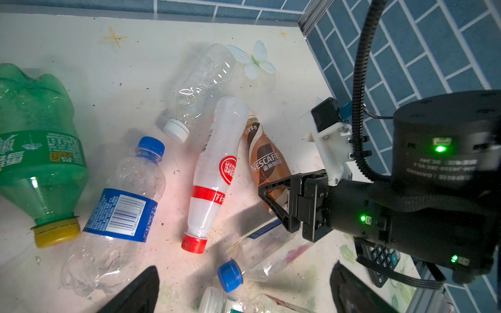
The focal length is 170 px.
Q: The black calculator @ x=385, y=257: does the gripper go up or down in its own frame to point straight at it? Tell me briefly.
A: Move down.
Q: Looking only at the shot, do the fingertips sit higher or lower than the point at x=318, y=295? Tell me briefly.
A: In the shot, the fingertips appear higher than the point at x=318, y=295.
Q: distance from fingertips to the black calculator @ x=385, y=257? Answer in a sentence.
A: From the fingertips, the distance to the black calculator @ x=385, y=257 comes to 44.2 centimetres.
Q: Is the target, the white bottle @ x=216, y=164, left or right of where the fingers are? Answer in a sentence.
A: Compared with the jaws, the white bottle @ x=216, y=164 is off to the left.
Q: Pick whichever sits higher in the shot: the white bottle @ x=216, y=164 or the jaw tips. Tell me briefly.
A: The white bottle @ x=216, y=164 is higher in the shot.
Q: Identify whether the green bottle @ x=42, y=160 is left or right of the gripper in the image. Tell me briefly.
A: Measured against the claw, the green bottle @ x=42, y=160 lies left.
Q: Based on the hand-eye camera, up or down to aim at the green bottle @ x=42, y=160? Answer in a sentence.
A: Going by the hand-eye camera, the hand must shift toward the green bottle @ x=42, y=160 up.
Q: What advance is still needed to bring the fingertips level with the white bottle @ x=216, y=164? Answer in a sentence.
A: Along where the gripper points, the separation between its tips and the white bottle @ x=216, y=164 is 15.0 centimetres.
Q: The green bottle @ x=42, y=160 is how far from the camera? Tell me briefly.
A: The depth of the green bottle @ x=42, y=160 is 15.4 centimetres.
